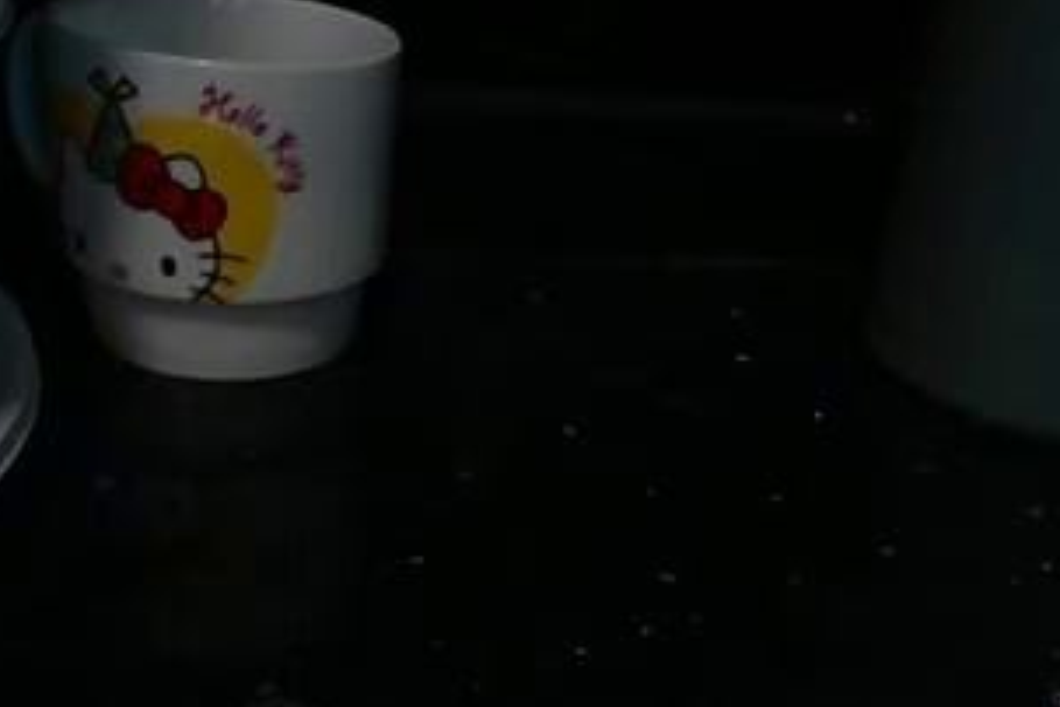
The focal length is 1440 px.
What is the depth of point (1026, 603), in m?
0.323
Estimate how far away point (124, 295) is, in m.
0.345
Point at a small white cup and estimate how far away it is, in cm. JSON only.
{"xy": [208, 131], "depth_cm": 31.9}
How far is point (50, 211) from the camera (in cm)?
35.1
